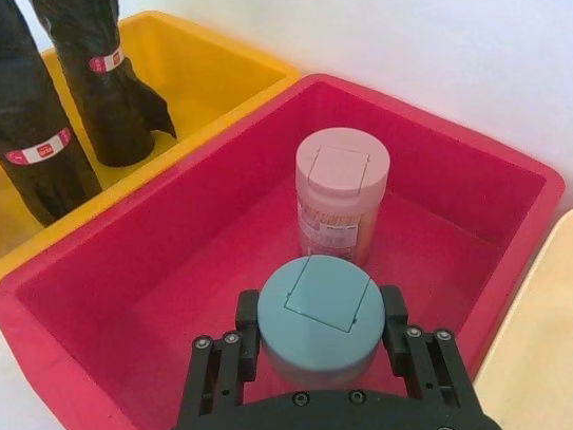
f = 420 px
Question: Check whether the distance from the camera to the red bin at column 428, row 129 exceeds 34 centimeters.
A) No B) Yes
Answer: A

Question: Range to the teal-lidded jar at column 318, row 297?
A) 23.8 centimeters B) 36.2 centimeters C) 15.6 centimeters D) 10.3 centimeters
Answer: C

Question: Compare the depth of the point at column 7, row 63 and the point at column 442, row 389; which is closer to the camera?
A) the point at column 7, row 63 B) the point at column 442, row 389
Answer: B

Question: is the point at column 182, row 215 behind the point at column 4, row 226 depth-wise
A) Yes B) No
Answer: B

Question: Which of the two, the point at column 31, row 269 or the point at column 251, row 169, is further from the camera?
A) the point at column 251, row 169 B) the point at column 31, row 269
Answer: A

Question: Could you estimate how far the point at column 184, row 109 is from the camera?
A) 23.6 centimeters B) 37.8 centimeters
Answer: B

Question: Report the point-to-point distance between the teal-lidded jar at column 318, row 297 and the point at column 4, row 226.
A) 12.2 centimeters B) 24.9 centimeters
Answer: B

